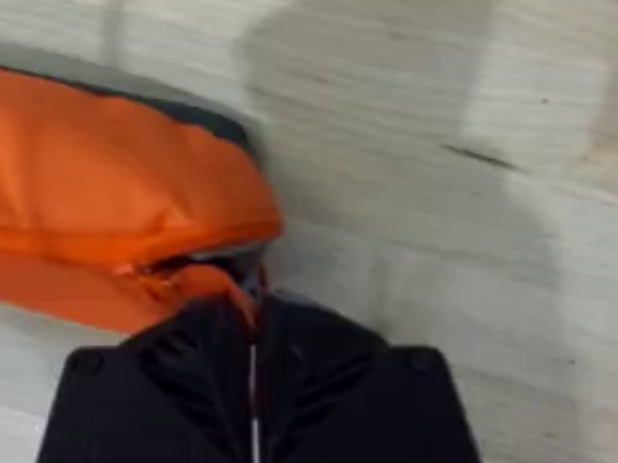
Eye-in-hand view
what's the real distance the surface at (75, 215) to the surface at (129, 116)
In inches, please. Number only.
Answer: 1.5
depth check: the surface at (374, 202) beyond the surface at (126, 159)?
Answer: yes
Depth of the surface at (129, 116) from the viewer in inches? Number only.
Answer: 8.5
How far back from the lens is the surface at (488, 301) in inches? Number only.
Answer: 11.7
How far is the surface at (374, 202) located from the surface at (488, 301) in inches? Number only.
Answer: 2.6
